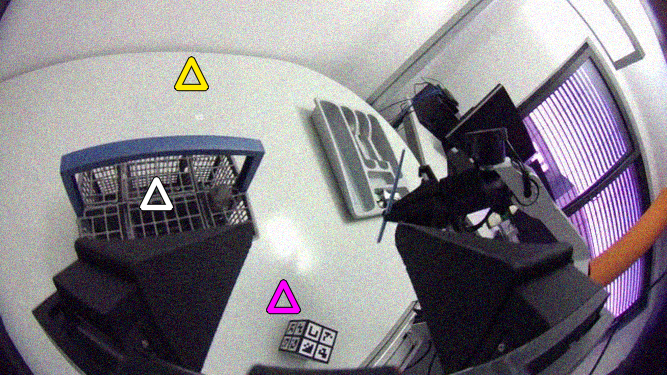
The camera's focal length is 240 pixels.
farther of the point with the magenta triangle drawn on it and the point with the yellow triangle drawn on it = point with the yellow triangle drawn on it
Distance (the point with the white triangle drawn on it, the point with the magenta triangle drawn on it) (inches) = 10
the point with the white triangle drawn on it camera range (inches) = 9
